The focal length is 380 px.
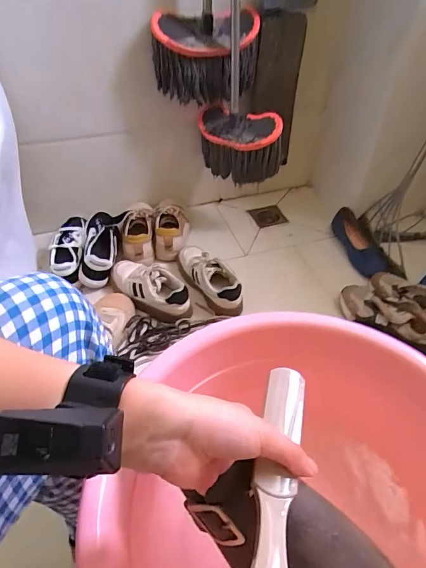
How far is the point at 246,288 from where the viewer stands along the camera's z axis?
3.472 feet

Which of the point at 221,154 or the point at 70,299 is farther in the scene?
the point at 221,154

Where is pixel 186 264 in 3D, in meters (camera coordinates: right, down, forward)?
(-0.065, -0.048, 0.950)

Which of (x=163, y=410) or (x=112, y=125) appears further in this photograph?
(x=112, y=125)

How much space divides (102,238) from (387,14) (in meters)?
0.86

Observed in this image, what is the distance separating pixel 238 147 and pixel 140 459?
910mm

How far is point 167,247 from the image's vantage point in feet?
3.37

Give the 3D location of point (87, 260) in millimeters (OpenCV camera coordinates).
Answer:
(-308, -57, 934)

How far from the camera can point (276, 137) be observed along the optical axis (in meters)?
0.98

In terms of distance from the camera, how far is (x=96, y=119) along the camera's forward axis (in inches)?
42.32

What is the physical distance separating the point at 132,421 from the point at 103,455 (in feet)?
0.12

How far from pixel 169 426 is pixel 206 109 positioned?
955 millimetres

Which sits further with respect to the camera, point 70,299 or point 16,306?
point 70,299

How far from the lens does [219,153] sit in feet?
3.54

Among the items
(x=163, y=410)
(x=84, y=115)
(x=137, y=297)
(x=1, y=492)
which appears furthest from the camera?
(x=84, y=115)

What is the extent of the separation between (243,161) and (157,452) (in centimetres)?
97.2

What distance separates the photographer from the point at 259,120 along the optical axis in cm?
100.0

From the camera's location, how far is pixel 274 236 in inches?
46.44

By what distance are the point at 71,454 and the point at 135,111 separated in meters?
1.10

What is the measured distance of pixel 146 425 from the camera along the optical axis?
0.771 feet

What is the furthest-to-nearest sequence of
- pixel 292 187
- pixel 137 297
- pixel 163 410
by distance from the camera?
pixel 292 187 → pixel 137 297 → pixel 163 410

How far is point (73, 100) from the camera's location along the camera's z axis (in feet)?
3.30

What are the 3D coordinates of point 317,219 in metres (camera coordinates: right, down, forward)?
(0.417, -0.256, 1.518)
